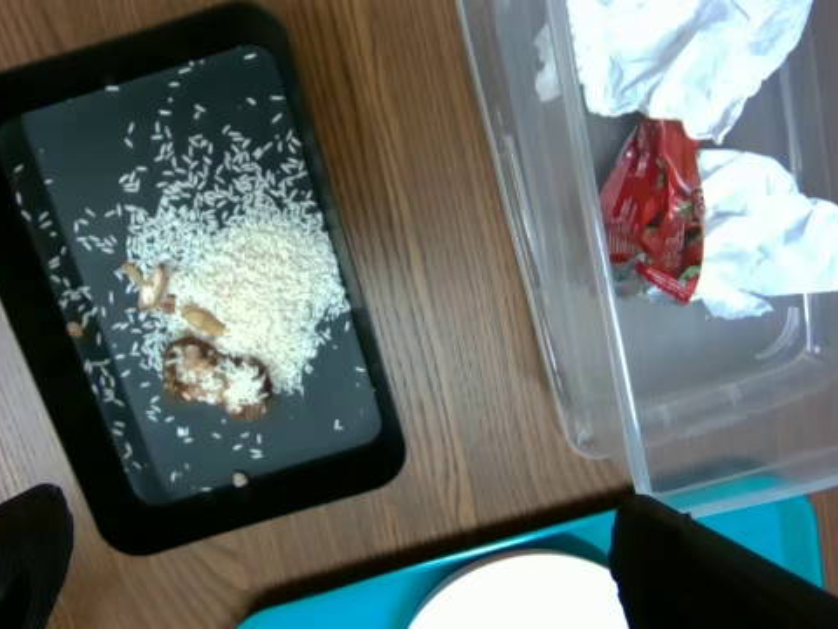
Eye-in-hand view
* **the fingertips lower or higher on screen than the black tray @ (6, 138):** lower
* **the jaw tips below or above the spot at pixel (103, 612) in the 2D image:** above
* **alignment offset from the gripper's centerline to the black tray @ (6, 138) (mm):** left 190, then up 23
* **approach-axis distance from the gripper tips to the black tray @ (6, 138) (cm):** 25.5
